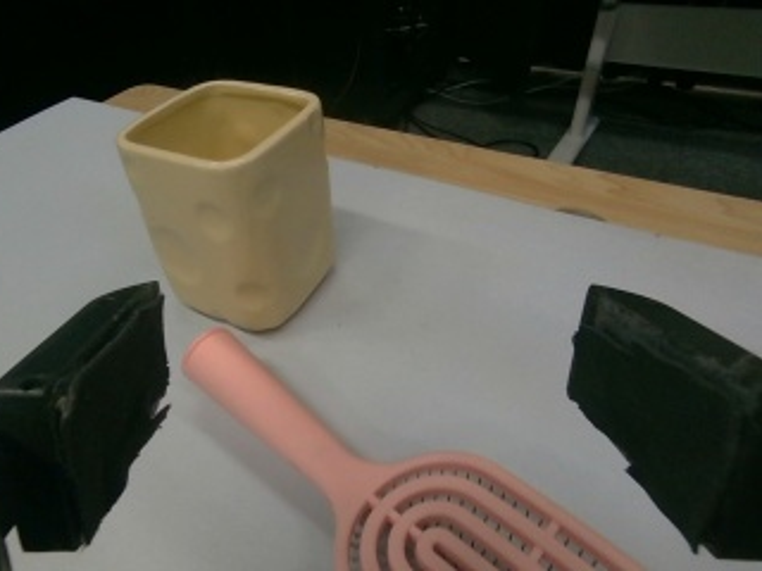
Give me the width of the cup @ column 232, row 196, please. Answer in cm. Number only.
10
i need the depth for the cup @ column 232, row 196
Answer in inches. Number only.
9
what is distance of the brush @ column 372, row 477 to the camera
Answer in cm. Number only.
20
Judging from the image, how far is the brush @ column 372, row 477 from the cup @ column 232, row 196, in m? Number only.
0.13
